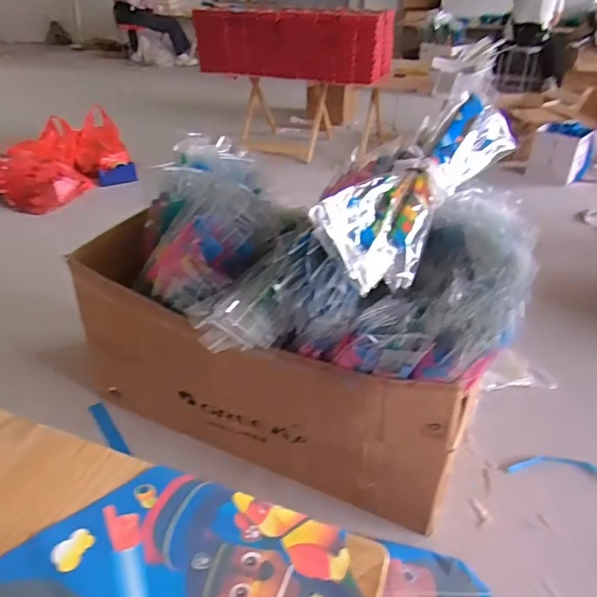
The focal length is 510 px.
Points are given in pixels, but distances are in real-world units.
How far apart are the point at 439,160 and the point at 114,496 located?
2.646 feet

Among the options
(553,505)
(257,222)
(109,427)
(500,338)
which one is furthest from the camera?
(109,427)

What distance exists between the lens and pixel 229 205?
1.01m

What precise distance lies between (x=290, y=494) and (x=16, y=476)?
2.233ft

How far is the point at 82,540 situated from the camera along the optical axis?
0.58m

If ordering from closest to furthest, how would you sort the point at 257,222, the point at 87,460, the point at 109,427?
the point at 87,460 → the point at 257,222 → the point at 109,427

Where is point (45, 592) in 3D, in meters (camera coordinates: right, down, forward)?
(-0.265, 0.308, 0.533)

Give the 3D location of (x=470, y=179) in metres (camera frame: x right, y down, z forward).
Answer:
(0.365, -0.253, 1.083)

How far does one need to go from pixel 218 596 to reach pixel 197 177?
3.085 ft

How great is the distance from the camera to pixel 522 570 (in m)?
1.13

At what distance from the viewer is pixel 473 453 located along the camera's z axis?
1368 millimetres

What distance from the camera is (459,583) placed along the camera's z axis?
3.390 feet

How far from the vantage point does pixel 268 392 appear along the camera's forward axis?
3.574 ft

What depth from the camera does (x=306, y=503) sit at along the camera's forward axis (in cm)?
118.6

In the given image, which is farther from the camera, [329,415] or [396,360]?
[329,415]

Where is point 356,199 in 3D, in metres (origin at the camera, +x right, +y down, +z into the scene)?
(0.099, -0.169, 0.870)

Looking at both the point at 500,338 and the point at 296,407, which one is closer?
the point at 500,338

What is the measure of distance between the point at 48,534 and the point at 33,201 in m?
2.29

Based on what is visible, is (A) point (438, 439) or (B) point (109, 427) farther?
(B) point (109, 427)

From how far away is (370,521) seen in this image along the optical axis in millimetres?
1150

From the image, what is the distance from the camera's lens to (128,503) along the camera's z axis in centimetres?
62.9

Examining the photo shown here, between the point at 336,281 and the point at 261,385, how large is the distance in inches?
13.86

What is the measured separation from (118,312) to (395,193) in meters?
0.70
